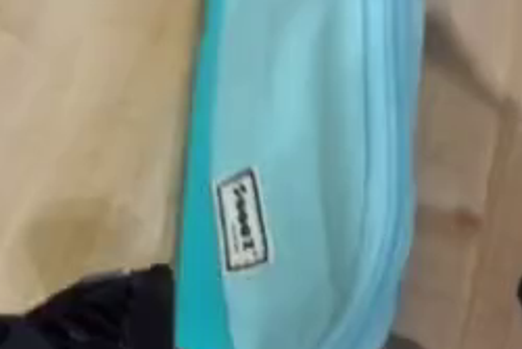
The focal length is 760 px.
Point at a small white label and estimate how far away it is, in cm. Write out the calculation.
Location: (241, 222)
Opposite edges: (235, 173), (247, 269)
Apparent size = √((247 − 235)² + (269 − 173)²) = 97 px
True size ≈ 3.1 cm
Distance from the camera = focal length × true size ÷ apparent size = 760 × 3.1 ÷ 97 = 24.3 cm
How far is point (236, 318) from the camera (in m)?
0.23
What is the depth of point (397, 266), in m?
0.21
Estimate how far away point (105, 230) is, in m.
0.30
